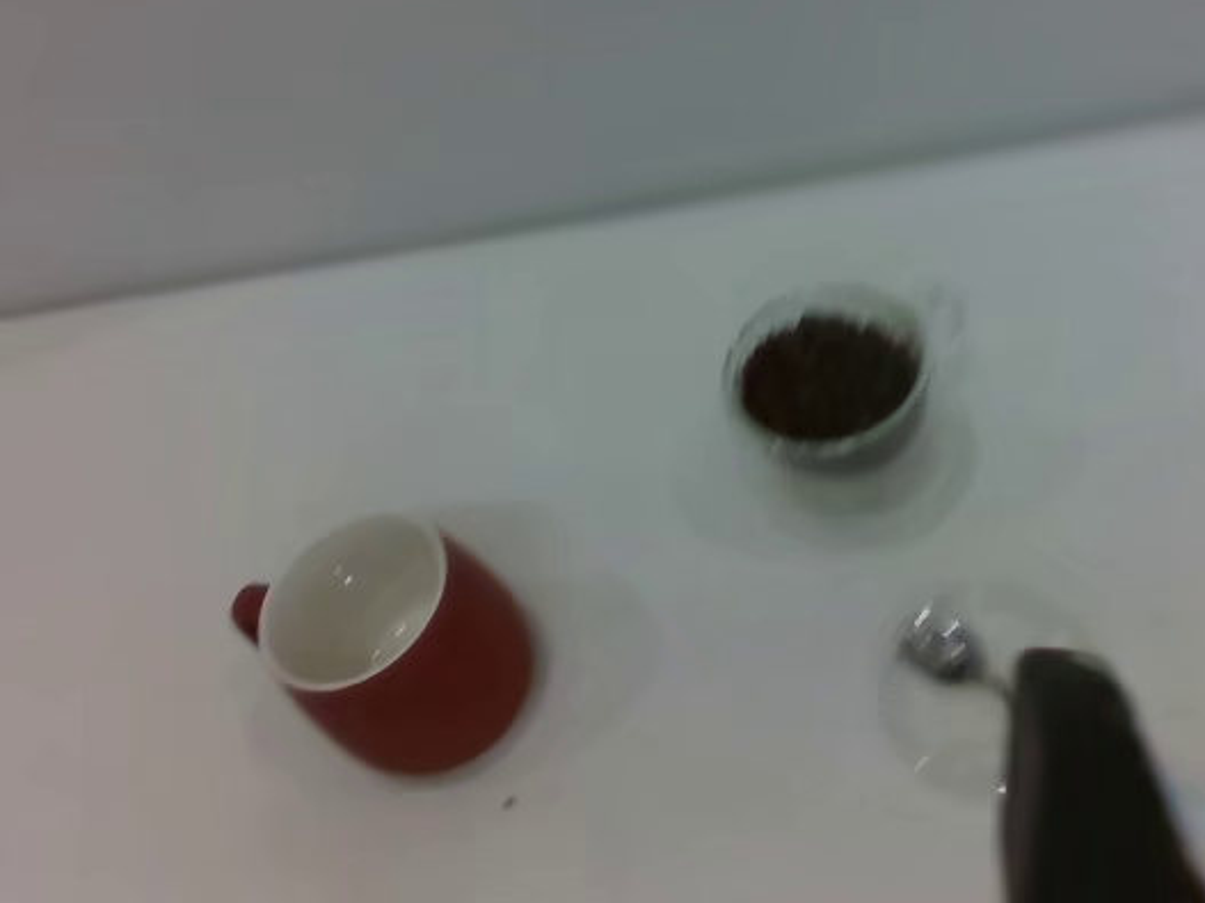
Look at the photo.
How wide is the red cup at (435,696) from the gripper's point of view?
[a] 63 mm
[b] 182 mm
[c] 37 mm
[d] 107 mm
[d] 107 mm
